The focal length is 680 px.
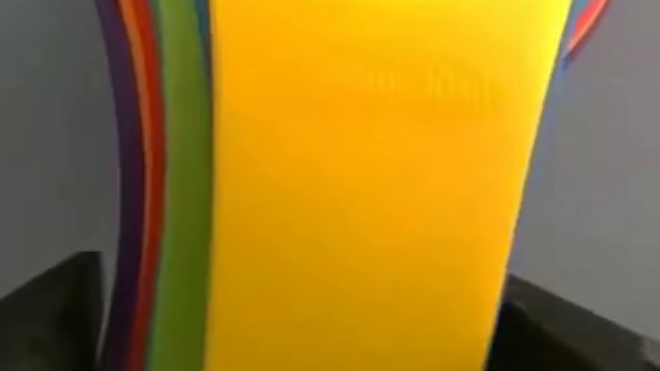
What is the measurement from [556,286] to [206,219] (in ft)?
0.36

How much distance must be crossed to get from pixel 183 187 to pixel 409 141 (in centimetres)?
2.3

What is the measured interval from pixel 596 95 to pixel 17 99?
129 mm

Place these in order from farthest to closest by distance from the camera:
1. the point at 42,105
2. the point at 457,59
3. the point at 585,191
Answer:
1. the point at 585,191
2. the point at 42,105
3. the point at 457,59

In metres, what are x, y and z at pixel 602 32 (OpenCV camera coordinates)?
(0.061, -0.035, 0.168)

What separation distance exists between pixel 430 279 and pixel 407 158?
0.045 ft

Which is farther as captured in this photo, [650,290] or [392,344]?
[650,290]

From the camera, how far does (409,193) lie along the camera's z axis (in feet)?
0.23

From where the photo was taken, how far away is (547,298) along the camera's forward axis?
0.310 feet

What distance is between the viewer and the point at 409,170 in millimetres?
71

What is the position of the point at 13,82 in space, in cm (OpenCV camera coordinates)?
(-6.8, -2.2, 13.9)

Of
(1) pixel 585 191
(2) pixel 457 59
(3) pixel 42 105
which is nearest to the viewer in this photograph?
(2) pixel 457 59

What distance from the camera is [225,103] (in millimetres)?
67

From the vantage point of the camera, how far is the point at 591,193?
16.4cm

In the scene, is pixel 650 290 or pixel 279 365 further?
pixel 650 290

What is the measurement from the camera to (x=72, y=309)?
0.08 meters

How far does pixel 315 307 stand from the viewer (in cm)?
7.4

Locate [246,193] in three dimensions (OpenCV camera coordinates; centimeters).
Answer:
(-0.9, 0.1, 6.9)

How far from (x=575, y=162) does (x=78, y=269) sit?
116 millimetres

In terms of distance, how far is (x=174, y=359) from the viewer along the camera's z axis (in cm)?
7.5

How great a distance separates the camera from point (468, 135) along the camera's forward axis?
7.1 cm

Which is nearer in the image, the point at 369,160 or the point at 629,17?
the point at 369,160

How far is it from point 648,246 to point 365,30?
0.404 feet
